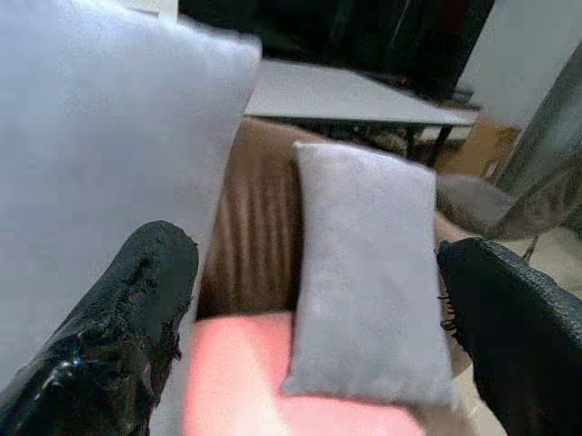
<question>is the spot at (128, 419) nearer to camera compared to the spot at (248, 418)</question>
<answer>Yes</answer>
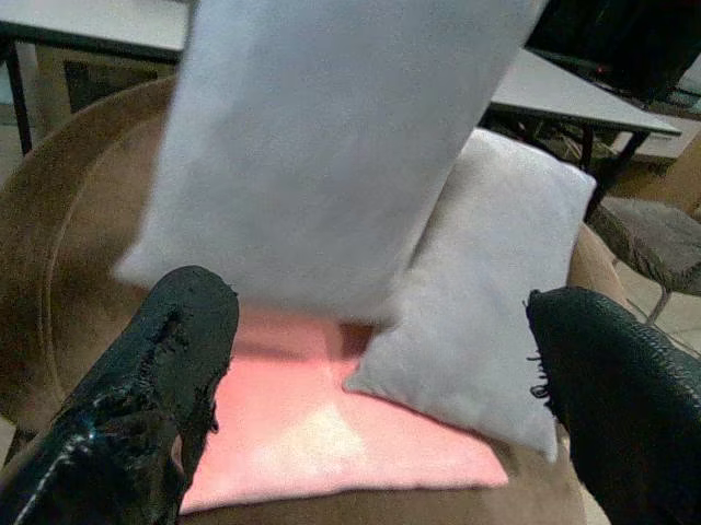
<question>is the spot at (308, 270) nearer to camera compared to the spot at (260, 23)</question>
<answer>No</answer>
